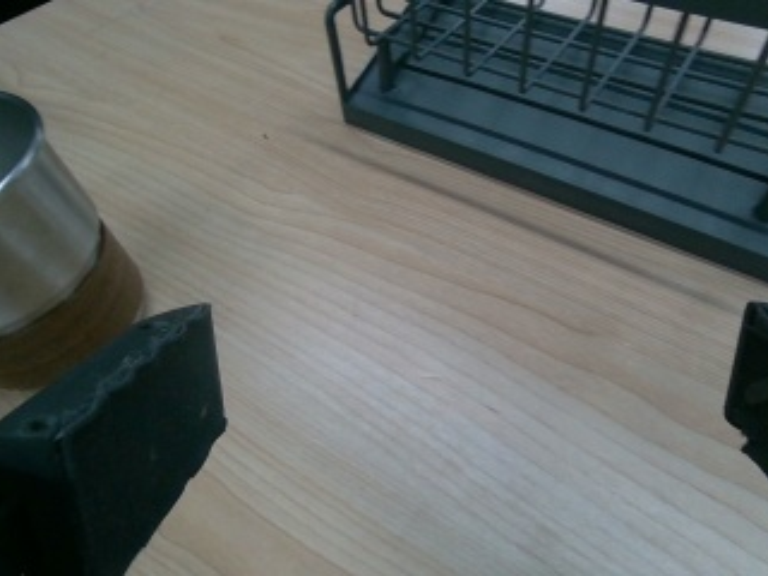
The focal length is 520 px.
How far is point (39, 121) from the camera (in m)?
0.161
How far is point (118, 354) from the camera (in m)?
0.070
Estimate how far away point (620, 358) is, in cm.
19.5
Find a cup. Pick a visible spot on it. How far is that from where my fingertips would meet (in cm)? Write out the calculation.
Where the fingertips would meet: at (469, 318), depth ≈ 11.2 cm
Cup: at (32, 284), depth ≈ 16.3 cm
Ahead = object depth − fingertip depth = 16.3 − 11.2 = 5.1 cm
Right of the fingertips ≈ -13.3 cm
Down from the fingertips ≈ -0.8 cm
Straight-line distance = √(ahead² + right² + down²) = √(5.1² + (-13.3)² + (-0.8)²) = 14.3 cm
